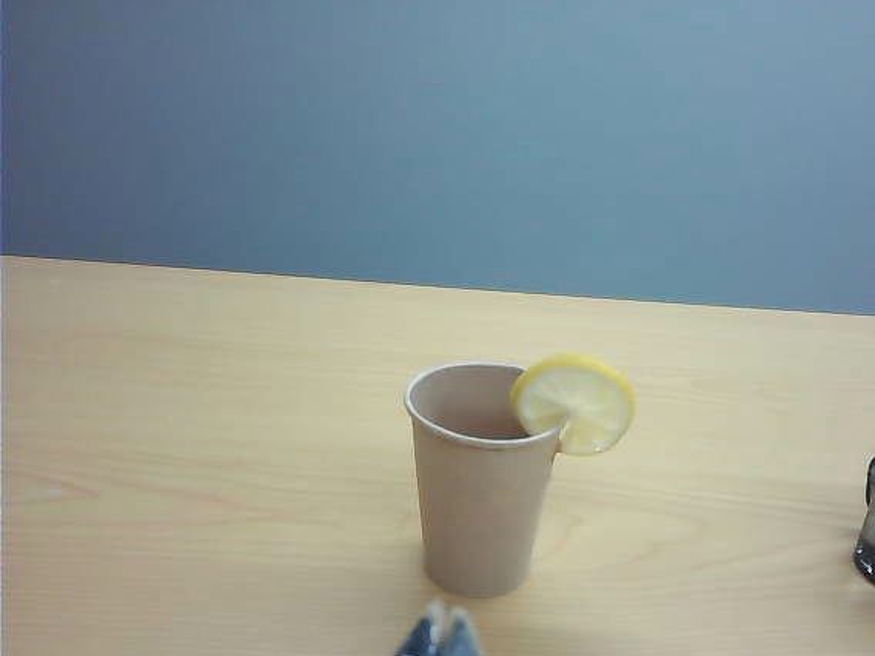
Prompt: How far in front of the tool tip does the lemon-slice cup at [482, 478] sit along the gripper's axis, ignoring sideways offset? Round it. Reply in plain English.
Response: Ignoring sideways offset, the lemon-slice cup at [482, 478] is ahead of the fingertips along the gripper's axis by 17 cm.

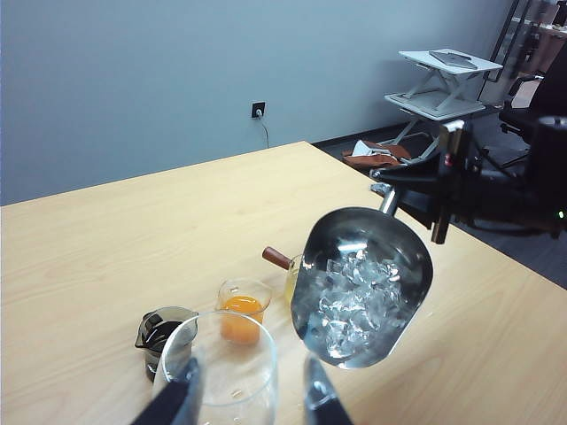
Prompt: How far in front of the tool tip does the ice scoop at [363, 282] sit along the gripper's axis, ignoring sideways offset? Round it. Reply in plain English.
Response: Ignoring sideways offset, the ice scoop at [363, 282] is ahead of the fingertips along the gripper's axis by 23 cm.

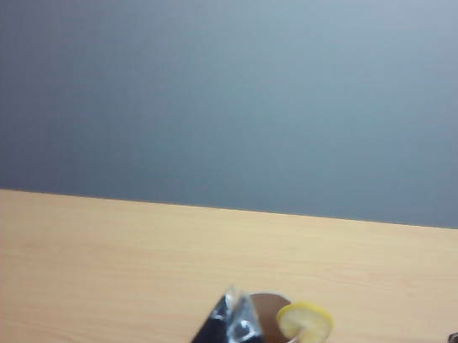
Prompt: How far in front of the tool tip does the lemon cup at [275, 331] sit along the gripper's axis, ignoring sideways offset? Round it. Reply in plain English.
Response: Ignoring sideways offset, the lemon cup at [275, 331] is ahead of the fingertips along the gripper's axis by 21 cm.

